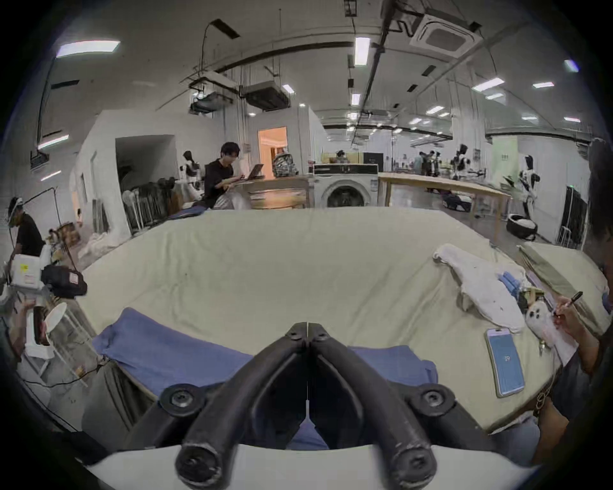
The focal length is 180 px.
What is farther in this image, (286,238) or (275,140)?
(275,140)

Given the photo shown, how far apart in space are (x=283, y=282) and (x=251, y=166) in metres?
6.891

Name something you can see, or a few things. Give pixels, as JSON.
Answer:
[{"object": "phone", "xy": [504, 361]}, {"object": "crumpled white cloth", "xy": [478, 284]}]

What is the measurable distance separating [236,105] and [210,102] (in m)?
1.093

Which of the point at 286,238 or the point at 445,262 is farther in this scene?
the point at 286,238

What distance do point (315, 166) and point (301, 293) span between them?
1413 millimetres

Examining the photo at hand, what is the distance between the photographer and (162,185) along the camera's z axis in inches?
146.60

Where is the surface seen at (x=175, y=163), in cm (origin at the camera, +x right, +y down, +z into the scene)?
(-372.6, -234.2, 395.8)

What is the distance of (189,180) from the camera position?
11.010 feet

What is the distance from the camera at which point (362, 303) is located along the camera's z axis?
1.213 feet

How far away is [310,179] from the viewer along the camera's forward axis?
5.474 ft

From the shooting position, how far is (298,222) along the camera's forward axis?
35.24 inches

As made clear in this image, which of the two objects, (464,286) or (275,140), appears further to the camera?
(275,140)

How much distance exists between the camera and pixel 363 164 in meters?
1.462

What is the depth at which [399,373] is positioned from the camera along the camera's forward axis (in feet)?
0.674

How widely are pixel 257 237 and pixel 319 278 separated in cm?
38.3

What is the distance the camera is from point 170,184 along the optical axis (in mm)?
3734

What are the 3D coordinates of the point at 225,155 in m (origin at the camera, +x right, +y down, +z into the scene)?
(-0.906, -0.998, 1.740)
